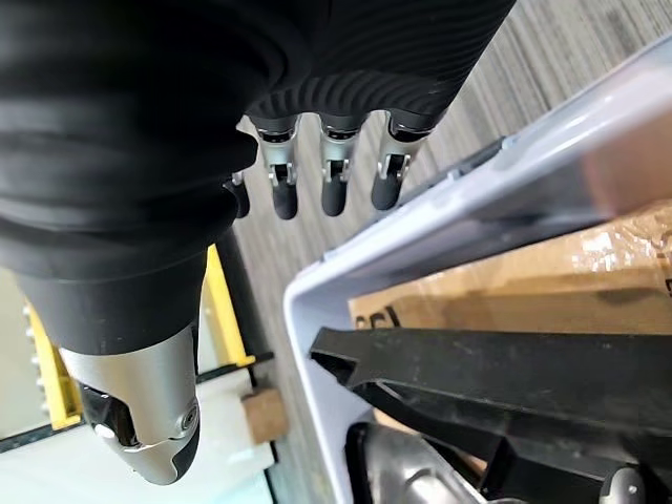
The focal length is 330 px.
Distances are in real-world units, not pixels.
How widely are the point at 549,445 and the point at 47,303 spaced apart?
5.16 inches

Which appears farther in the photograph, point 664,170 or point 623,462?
point 664,170

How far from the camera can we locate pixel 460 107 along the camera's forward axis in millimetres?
611

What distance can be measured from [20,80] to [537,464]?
0.156 meters

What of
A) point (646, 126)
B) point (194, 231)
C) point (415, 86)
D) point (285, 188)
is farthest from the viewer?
point (285, 188)

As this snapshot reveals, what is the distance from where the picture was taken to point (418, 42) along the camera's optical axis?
0.219 feet

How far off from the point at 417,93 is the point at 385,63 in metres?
0.019

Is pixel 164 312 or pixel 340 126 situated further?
pixel 340 126

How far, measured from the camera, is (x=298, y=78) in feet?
0.215

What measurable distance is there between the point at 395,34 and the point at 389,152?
3.31 inches

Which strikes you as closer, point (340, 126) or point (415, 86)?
point (415, 86)

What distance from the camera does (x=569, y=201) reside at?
0.165m

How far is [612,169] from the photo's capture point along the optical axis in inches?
5.58

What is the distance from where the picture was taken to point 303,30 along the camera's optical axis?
0.055 meters

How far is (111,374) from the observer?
73 millimetres

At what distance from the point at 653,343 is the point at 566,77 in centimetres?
58.6

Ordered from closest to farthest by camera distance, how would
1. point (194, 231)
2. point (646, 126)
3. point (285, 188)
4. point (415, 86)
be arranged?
point (194, 231) < point (415, 86) < point (646, 126) < point (285, 188)

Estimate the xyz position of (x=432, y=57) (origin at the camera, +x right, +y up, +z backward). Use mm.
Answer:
(24, 46, -72)

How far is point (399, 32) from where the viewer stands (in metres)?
0.063

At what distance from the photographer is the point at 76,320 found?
63 mm

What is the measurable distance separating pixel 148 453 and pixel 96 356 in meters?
0.035

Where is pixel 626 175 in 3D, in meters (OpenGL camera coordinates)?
(0.134, 0.040, -0.144)

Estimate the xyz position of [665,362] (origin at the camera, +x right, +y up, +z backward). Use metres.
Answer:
(0.074, -0.020, -0.070)
